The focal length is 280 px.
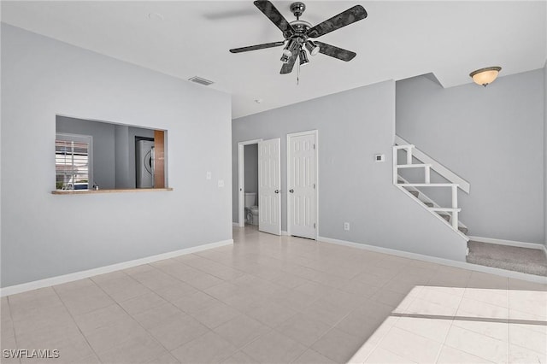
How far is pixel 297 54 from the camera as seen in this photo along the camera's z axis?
2674mm

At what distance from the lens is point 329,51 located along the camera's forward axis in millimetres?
2727

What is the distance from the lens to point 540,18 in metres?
2.62

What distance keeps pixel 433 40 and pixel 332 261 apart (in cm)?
296

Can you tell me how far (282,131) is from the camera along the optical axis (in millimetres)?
5754

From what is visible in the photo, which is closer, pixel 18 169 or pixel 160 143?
pixel 18 169

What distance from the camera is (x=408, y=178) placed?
16.6ft

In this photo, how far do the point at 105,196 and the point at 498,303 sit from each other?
4.40 meters

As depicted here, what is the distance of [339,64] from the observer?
12.1 feet

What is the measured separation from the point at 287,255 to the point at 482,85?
12.7 feet

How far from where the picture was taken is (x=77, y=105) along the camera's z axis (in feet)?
10.6

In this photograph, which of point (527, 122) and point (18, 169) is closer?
point (18, 169)

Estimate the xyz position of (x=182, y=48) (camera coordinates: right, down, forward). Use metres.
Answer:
(-1.06, -1.56, 3.22)

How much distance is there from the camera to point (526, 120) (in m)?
3.99

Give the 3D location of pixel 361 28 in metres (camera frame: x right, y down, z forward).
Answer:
(0.90, -1.55, 2.80)

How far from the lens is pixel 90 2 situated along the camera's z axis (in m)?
2.41

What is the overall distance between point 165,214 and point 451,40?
4188mm

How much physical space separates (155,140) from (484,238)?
5.47 meters

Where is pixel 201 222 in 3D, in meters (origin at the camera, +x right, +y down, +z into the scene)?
(-1.17, 0.66, 4.48)

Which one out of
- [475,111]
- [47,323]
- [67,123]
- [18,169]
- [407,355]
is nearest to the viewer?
[407,355]

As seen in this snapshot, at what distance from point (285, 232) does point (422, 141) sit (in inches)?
122

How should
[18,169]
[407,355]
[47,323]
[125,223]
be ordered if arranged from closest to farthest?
1. [407,355]
2. [47,323]
3. [18,169]
4. [125,223]
